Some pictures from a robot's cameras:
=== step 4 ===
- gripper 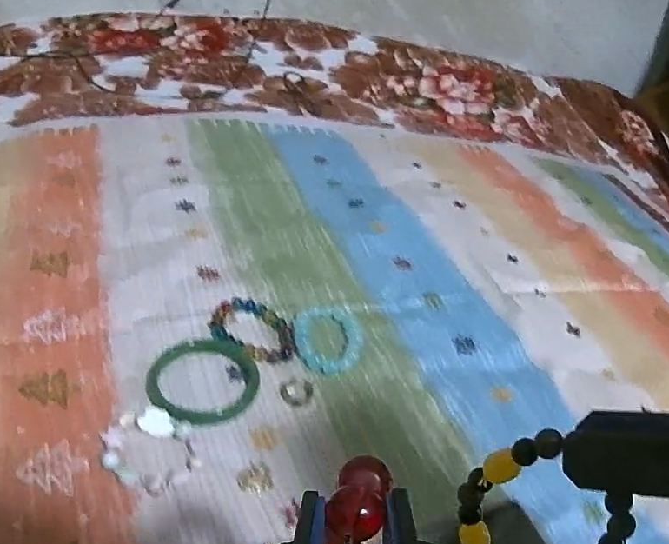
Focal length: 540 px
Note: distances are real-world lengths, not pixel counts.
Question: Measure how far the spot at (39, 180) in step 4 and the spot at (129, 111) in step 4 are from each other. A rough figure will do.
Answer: about 9 inches

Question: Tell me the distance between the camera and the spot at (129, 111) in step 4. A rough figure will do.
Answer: about 28 inches

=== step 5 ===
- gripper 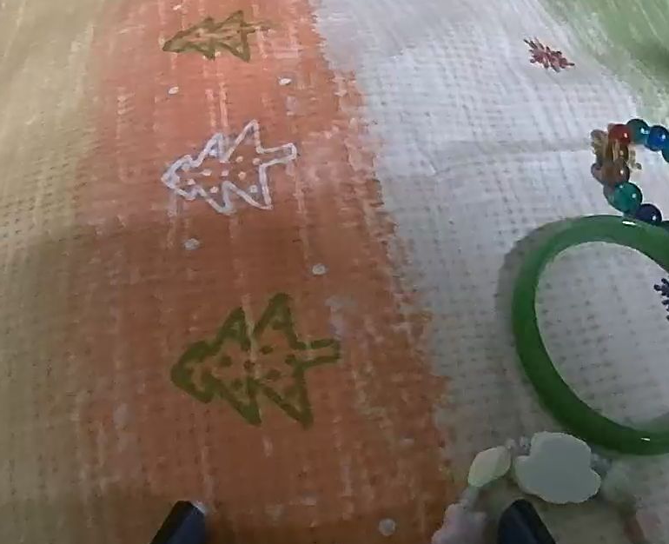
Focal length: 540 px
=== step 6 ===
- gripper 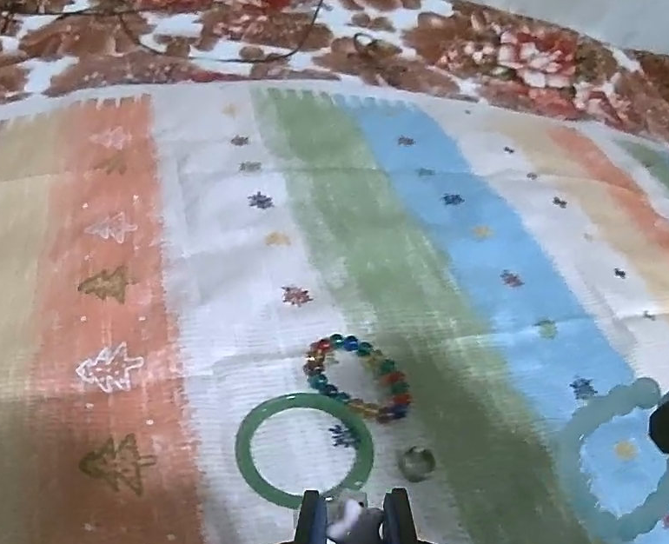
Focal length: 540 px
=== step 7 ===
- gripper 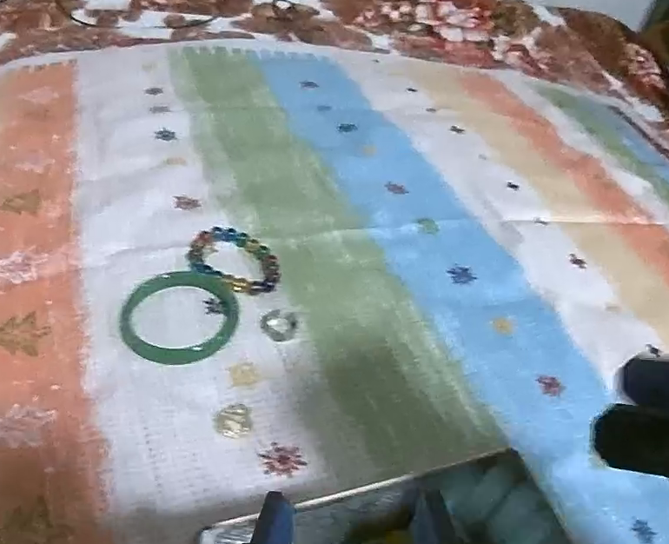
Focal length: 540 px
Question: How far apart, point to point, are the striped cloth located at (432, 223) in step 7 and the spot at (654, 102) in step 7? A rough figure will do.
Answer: about 39 inches

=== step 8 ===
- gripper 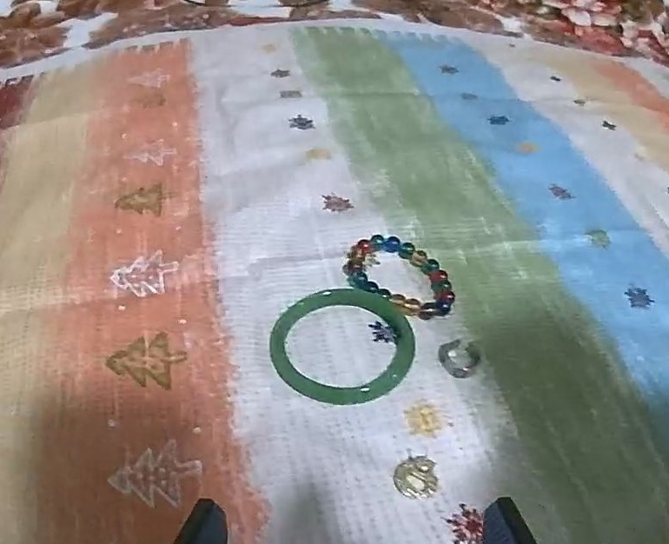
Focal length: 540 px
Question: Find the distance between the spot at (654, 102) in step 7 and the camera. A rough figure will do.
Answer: about 42 inches

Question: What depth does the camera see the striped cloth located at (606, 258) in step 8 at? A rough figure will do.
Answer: about 14 inches

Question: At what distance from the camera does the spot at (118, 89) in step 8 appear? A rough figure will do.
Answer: about 19 inches

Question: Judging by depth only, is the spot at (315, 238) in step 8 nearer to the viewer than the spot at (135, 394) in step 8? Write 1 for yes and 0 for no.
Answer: 0

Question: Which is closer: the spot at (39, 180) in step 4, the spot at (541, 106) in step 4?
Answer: the spot at (39, 180) in step 4

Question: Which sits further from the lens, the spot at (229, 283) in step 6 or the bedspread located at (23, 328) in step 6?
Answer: the spot at (229, 283) in step 6

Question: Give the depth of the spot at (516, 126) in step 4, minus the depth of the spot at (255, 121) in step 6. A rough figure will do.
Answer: 20 inches

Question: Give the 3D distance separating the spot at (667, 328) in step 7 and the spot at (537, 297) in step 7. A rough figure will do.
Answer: about 6 inches

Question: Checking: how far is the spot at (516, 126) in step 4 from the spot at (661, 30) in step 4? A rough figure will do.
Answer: about 31 inches

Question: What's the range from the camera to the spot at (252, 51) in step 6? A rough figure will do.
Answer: about 29 inches

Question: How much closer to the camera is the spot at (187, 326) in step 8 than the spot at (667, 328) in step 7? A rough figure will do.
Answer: 6 inches

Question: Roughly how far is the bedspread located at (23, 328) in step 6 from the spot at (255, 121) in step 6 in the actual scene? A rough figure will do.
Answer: about 14 inches

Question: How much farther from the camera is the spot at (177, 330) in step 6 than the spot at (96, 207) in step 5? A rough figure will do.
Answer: 7 inches

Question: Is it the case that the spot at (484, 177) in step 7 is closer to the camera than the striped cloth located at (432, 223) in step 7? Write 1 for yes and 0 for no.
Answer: 0

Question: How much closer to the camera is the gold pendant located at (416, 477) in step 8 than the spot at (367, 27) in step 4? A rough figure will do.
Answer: 36 inches

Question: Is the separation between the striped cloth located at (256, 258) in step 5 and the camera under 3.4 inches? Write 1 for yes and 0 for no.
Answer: 0

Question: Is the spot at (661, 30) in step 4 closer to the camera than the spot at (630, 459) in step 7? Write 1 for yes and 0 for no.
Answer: 0

